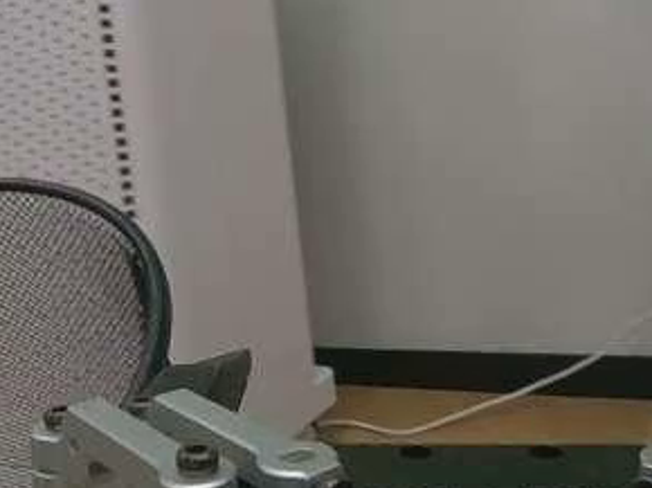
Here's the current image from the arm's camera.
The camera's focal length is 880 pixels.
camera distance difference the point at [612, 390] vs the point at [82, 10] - 35 cm
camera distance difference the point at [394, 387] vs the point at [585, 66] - 22 cm
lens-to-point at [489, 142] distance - 121 cm
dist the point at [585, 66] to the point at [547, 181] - 16 cm
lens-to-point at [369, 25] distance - 126 cm
